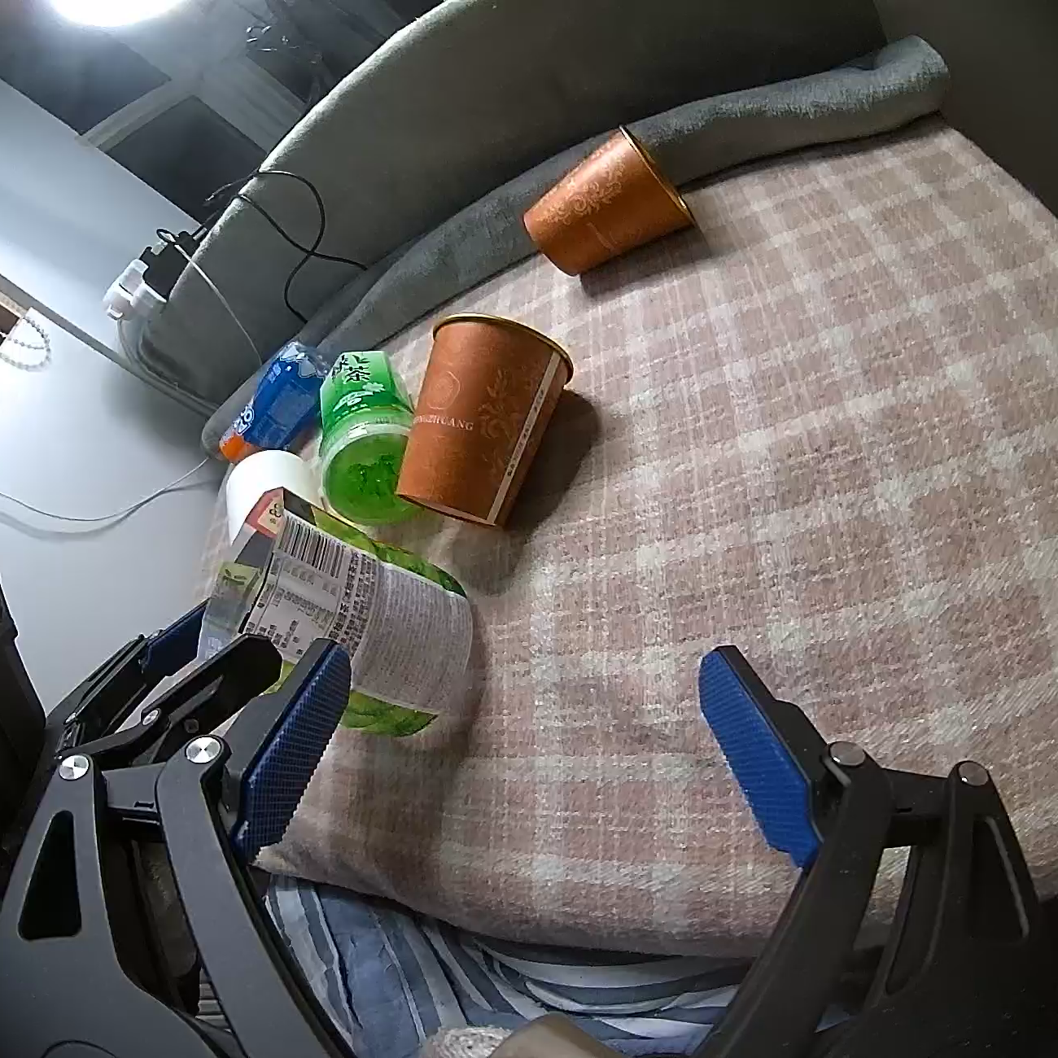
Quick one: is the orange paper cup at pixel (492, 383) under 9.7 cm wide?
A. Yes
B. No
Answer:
A
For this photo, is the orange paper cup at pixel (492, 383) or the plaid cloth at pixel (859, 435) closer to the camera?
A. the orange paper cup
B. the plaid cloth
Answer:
B
